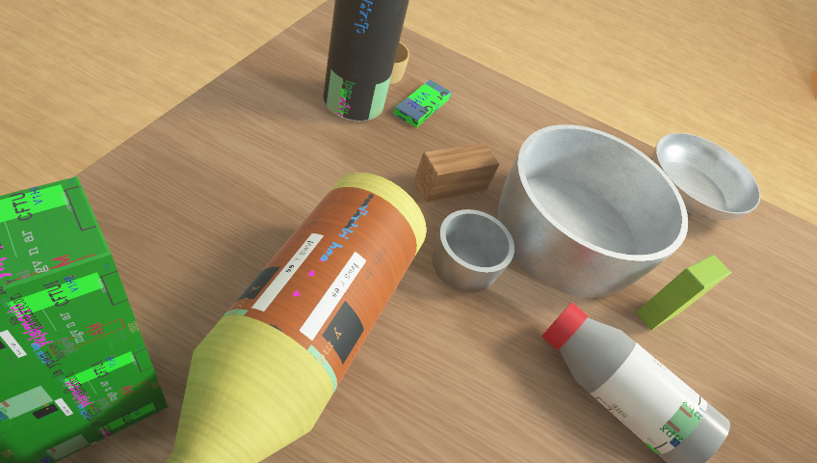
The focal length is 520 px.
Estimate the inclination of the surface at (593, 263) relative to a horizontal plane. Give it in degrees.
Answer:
roughly 88°
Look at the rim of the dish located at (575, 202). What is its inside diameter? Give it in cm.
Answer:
roughly 12.2 centimetres
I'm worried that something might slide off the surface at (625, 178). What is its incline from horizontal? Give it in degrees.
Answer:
roughly 85°
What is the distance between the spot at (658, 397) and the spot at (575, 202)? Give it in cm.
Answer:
roughly 18.3 centimetres
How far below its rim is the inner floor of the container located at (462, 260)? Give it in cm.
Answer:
roughly 2.8 centimetres
